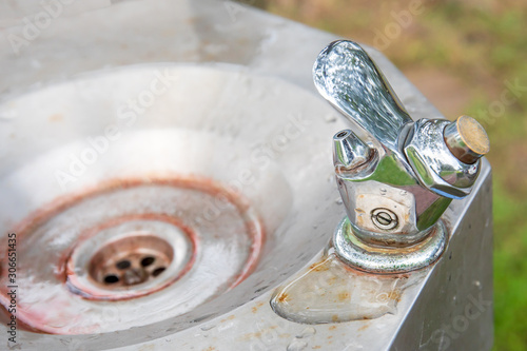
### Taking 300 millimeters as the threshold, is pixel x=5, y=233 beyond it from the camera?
Yes

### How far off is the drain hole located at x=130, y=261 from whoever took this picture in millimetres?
Approximately 569 millimeters

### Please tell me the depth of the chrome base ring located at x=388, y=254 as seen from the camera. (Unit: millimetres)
Approximately 441 millimeters

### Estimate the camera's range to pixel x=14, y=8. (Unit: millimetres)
Approximately 623 millimeters

